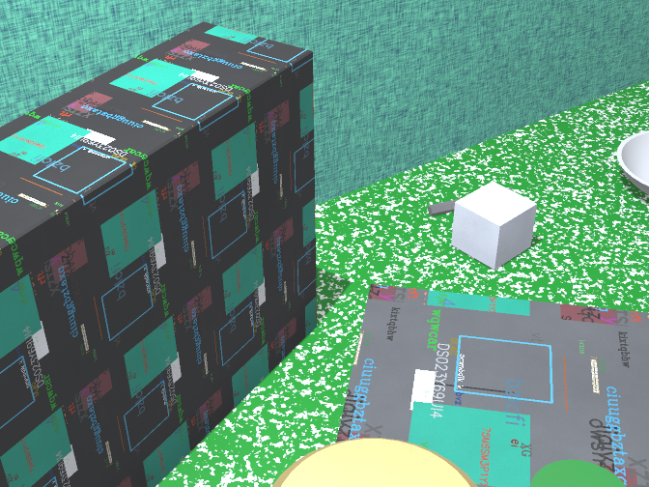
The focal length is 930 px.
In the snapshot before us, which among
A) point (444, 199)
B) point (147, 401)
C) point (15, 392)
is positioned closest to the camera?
point (15, 392)

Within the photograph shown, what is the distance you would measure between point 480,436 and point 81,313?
0.613ft

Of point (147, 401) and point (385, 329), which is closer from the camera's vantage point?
point (147, 401)

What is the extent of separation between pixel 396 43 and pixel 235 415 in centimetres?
64.8

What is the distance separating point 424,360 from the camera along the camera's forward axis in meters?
0.46

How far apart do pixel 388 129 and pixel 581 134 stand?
0.42 meters

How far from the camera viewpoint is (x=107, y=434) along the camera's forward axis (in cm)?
37.2

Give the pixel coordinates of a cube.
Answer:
(493, 224)

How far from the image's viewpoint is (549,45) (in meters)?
1.16

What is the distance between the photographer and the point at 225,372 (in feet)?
1.43

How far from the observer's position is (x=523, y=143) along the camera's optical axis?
2.177 feet

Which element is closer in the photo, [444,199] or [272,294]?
[272,294]

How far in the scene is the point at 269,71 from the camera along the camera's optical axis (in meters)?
0.39

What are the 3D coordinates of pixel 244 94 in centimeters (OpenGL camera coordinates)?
(-3.2, 6.1, -37.7)

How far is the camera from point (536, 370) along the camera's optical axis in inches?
17.69

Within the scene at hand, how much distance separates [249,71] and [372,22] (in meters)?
0.61

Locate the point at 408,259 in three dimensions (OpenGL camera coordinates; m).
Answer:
(0.050, -0.009, -0.553)

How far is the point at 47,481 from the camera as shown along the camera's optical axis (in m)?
0.35
